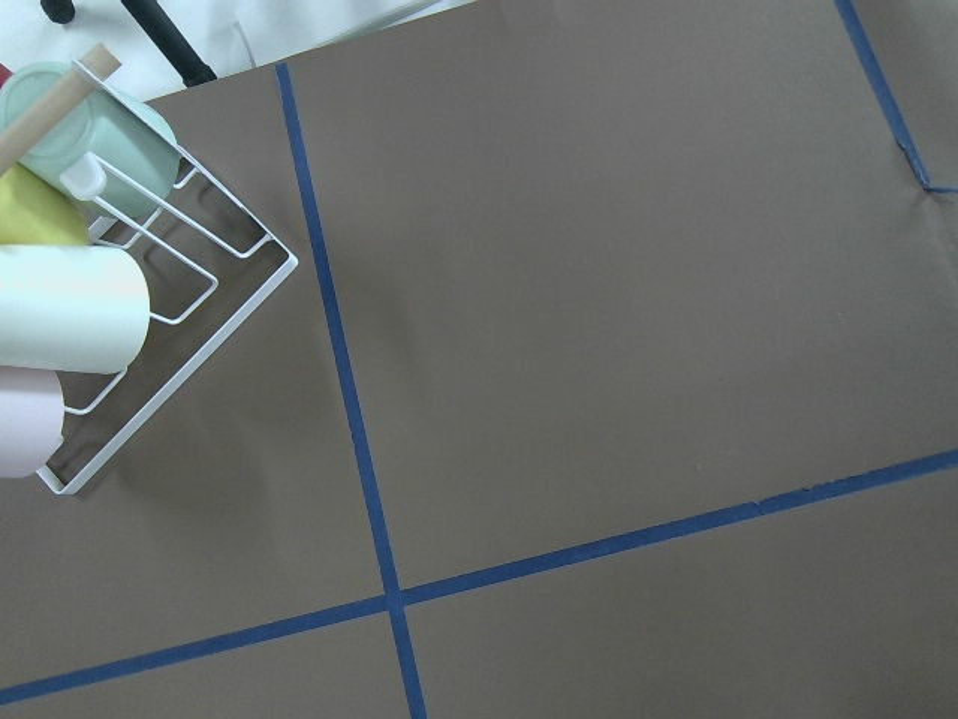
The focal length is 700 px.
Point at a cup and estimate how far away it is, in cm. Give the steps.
Location: (75, 303)
Opposite edges: (74, 247), (74, 370)
Apparent size = 370 - 247 = 123 px
Actual size: about 6.7 cm
Distance from the camera = focal length * actual size / apparent size = 700 * 6.7 / 123 = 38.1 cm
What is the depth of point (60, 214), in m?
0.40
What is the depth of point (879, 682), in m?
0.40
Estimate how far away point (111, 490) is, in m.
0.48
